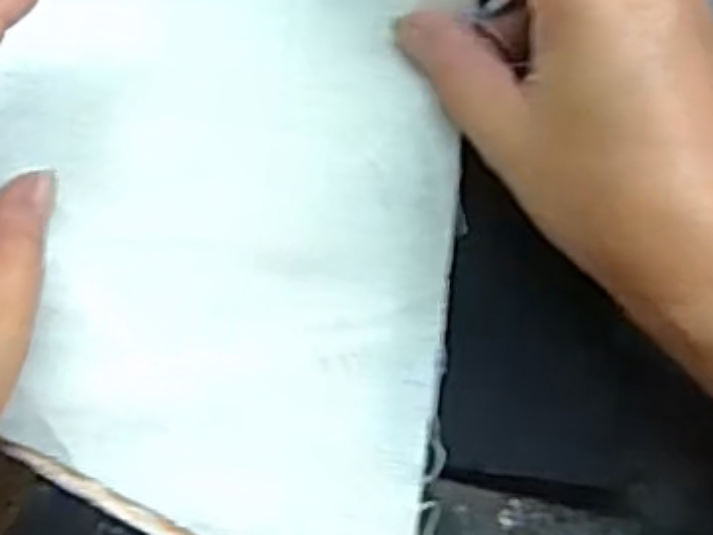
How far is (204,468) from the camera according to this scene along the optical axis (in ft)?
1.126

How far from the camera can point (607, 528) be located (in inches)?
13.91

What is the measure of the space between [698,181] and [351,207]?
107 millimetres

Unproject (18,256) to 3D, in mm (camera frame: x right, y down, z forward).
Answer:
(-97, -3, 318)

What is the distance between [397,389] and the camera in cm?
34.4

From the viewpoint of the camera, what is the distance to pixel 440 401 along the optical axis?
1.127 ft

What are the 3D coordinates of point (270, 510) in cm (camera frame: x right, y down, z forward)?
(-2.6, 7.2, 34.2)

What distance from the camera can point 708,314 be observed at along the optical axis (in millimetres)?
293

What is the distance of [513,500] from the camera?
0.352 metres

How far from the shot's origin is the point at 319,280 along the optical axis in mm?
349

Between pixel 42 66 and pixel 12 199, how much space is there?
0.147 ft

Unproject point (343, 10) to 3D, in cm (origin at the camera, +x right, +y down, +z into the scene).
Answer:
(-0.4, -8.3, 35.6)

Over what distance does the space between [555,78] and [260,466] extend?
0.476ft

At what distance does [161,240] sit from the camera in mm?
347

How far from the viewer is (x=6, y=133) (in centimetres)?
33.6

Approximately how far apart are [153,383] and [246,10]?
0.402 ft

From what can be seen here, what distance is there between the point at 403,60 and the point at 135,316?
4.58 inches
